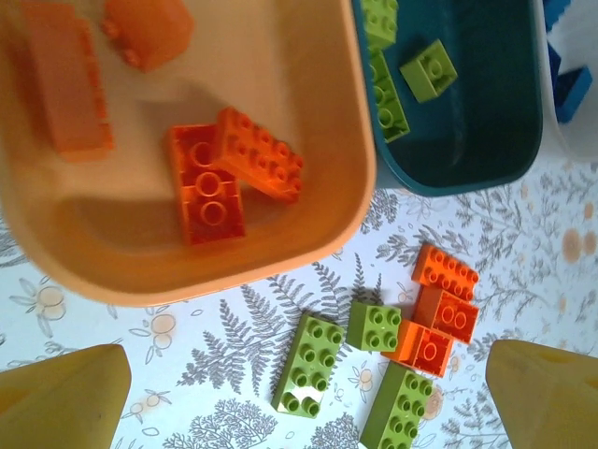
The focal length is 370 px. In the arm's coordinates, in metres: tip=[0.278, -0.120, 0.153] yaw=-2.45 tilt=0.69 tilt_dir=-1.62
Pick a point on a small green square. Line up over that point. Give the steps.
Small green square: at (372, 331)
Going straight down, the gripper lands at: (193, 292)
Gap right in the picture ≈ 0.118 m
Gap up in the picture ≈ -0.035 m
Picture right, in the arm's axes = (cos(yaw), sin(yaw)) = (cos(-2.45), sin(-2.45)) = (-0.770, -0.638)
Picture up, in the arm's axes = (-sin(yaw), cos(yaw)) = (0.638, -0.770)
Move = gap right × picture right + gap up × picture up = 0.118 × (-0.770, -0.638) + (-0.035) × (0.638, -0.770) = (-0.113, -0.048) m
New position = tip + move = (0.278, -0.120) + (-0.113, -0.048) = (0.165, -0.168) m
Length of the move = √((-0.113)² + (-0.048)²) = 0.123 m
Lined up already (within 0.02 m)? 0.123 ≥ 0.02, so no
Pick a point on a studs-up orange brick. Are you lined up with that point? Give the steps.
Studs-up orange brick: at (260, 159)
Going straight down, the gripper lands at: (193, 292)
Gap right in the picture ≈ 0.028 m
Gap up in the picture ≈ 0.074 m
Picture right, in the arm's axes = (cos(yaw), sin(yaw)) = (cos(-2.45), sin(-2.45)) = (-0.770, -0.638)
Picture up, in the arm's axes = (-sin(yaw), cos(yaw)) = (0.638, -0.770)
Move = gap right × picture right + gap up × picture up = 0.028 × (-0.770, -0.638) + 0.074 × (0.638, -0.770) = (0.026, -0.075) m
New position = tip + move = (0.278, -0.120) + (0.026, -0.075) = (0.304, -0.195) m
Length of the move = √(0.026² + (-0.075)²) = 0.079 m
Lined up (within 0.02 m)? 0.079 ≥ 0.02, so no
